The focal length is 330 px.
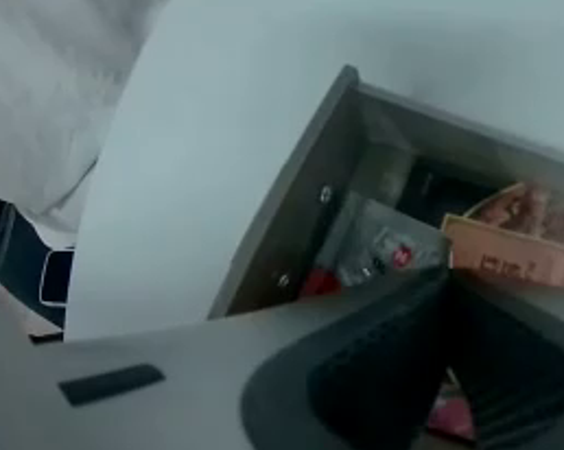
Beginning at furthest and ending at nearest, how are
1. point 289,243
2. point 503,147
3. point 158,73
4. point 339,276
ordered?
point 158,73 > point 339,276 > point 289,243 > point 503,147

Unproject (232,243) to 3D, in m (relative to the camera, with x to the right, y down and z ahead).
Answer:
(-0.022, 0.009, 0.169)

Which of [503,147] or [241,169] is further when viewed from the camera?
[241,169]

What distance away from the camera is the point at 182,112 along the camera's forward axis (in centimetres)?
19.4

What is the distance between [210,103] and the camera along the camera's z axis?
0.188m

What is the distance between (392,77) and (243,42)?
9.5 centimetres

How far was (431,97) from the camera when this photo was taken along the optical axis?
145 millimetres

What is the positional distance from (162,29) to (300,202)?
18.3cm

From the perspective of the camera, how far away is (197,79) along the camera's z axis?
0.642ft

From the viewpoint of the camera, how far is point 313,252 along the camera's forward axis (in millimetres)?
144

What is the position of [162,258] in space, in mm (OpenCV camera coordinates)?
(-58, 18, 182)

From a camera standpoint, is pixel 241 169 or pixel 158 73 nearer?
pixel 241 169

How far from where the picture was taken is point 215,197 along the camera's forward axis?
17.6cm

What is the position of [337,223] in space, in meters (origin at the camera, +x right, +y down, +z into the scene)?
(0.023, 0.000, 0.148)

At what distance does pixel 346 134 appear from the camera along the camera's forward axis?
0.401ft

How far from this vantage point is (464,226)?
12.0 centimetres

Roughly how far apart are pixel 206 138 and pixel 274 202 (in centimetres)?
9.6

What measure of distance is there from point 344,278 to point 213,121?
0.107 m

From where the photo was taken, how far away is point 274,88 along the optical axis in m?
0.176

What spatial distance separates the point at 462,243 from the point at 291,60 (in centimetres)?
13.3

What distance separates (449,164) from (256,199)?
9.1 centimetres

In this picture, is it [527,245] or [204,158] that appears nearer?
[527,245]

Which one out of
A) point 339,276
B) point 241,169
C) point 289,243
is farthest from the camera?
point 241,169
